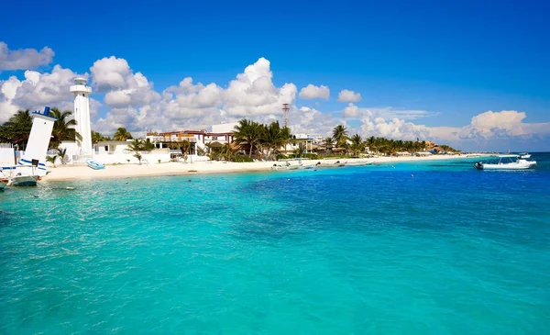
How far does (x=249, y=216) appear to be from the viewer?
1817 cm

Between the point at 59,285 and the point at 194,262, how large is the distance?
3.67 m

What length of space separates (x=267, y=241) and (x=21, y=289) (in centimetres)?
774

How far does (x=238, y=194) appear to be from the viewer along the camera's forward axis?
27.0 m

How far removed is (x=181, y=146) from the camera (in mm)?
62625

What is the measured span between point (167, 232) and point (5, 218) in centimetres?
976

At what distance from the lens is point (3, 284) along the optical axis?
882 centimetres

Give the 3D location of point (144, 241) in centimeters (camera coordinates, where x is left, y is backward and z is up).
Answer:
(517, -1291, -294)

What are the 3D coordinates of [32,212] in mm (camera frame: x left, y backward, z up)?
(13948, -18766, -2584)

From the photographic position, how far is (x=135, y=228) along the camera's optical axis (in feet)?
49.3

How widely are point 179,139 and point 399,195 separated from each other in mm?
45115

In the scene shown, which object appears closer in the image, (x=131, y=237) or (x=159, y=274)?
(x=159, y=274)

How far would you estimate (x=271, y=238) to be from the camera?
1355 cm

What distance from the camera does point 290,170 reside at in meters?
55.1

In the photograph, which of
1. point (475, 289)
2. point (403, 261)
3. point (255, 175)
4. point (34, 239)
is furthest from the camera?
point (255, 175)

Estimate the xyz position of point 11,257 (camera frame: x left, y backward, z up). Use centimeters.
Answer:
(891, -1103, -304)

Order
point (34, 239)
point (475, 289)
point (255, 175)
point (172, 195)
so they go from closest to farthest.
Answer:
point (475, 289) → point (34, 239) → point (172, 195) → point (255, 175)

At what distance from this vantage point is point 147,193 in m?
26.9

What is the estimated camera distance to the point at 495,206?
20.7m

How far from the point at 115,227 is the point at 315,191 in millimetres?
17918

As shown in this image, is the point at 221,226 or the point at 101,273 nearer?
the point at 101,273

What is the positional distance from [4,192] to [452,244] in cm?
3350

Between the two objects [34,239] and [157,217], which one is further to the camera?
[157,217]
